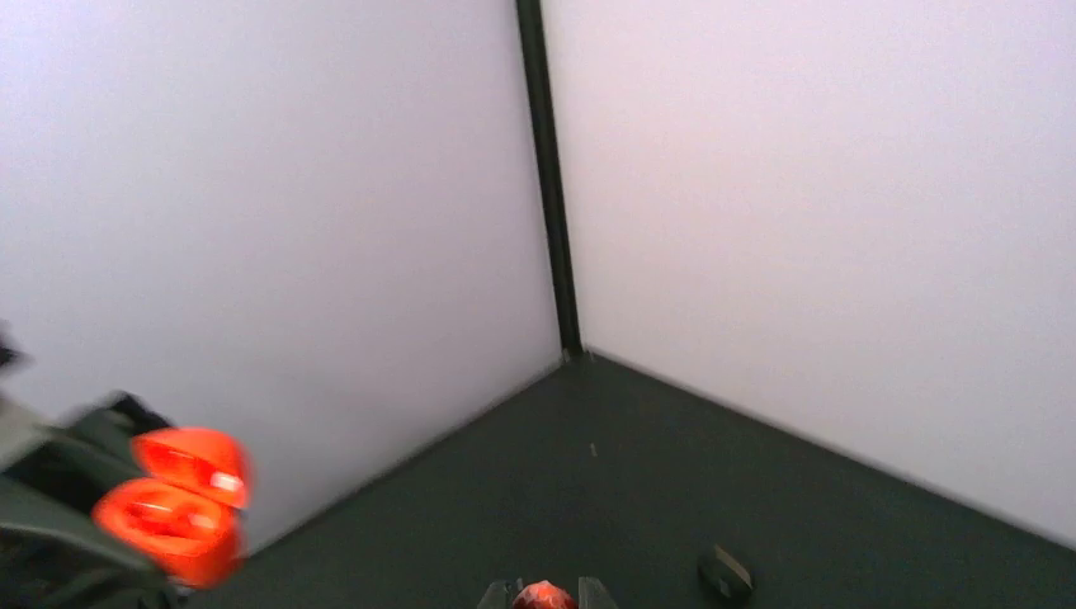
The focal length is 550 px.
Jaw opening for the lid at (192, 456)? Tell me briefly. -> Close to 21 millimetres.
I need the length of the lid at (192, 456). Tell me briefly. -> About 42 millimetres.
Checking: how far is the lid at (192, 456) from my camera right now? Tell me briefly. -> About 185 millimetres from the camera.
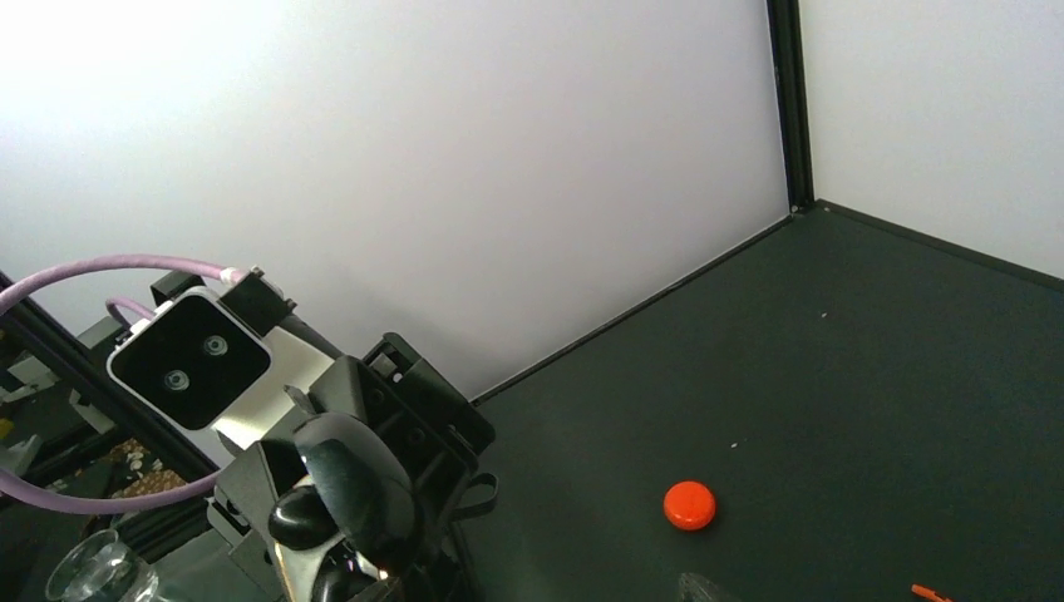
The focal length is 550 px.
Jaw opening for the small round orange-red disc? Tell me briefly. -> Close to 47 millimetres.
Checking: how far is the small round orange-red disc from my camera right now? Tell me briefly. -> About 534 millimetres from the camera.
